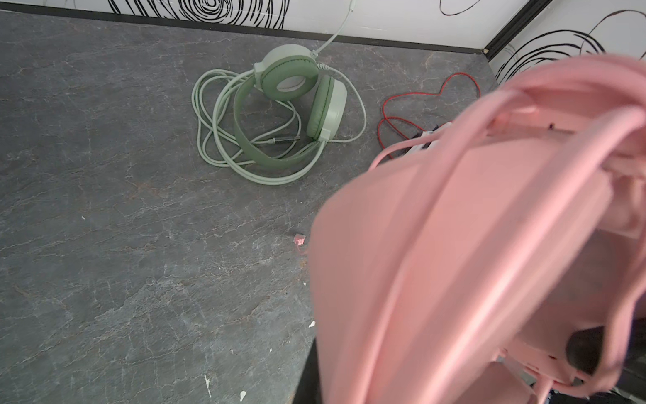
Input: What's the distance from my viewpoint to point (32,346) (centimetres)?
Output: 33.0 centimetres.
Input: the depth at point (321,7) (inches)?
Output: 22.6 inches.
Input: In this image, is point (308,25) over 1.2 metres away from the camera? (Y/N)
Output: N.
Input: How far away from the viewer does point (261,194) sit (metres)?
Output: 0.453 metres.
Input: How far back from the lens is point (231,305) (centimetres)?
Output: 39.6 centimetres.
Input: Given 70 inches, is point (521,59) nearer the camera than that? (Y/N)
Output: Y.
